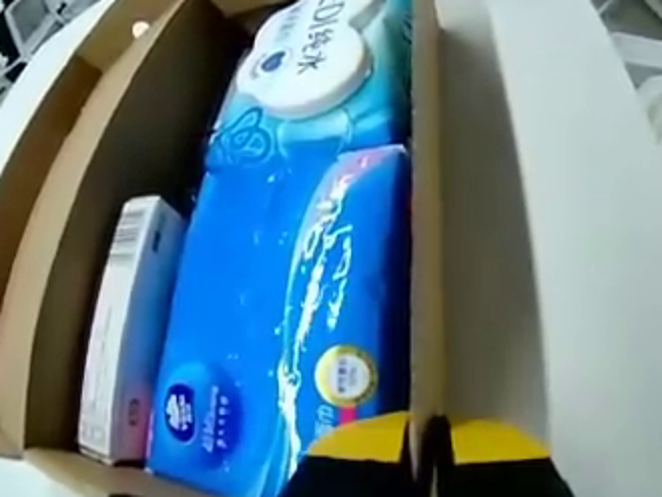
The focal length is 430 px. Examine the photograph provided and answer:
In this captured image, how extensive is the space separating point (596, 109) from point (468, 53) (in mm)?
93

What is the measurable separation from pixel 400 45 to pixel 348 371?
15.6 cm

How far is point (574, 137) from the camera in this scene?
7.44 inches

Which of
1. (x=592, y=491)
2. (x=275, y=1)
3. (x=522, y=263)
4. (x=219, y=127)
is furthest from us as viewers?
(x=275, y=1)

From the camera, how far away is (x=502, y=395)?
0.15 meters

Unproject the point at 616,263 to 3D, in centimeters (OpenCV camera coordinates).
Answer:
(12.5, 0.8, 15.6)

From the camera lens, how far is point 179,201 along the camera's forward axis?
22.9 centimetres

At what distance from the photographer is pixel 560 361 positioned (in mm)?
151

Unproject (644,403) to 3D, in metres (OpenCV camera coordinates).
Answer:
(0.123, 0.066, 0.128)

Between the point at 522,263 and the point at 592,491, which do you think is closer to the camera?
the point at 592,491

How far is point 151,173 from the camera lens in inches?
8.38

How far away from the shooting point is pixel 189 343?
0.491 ft

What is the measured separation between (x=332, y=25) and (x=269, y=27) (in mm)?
49

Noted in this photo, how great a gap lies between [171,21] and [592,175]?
26.0 centimetres

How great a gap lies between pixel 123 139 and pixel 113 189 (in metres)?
0.03

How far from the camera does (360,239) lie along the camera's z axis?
0.14 meters

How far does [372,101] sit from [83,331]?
16.4 centimetres

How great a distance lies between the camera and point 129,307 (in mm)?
161

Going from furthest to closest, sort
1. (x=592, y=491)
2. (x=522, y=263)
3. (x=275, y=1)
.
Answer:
(x=275, y=1), (x=522, y=263), (x=592, y=491)

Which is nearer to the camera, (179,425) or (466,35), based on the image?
(179,425)

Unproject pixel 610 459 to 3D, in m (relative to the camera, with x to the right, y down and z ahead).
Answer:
(0.106, 0.087, 0.125)

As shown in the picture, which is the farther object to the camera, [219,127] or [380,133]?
[219,127]

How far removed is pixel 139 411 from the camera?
0.15 m
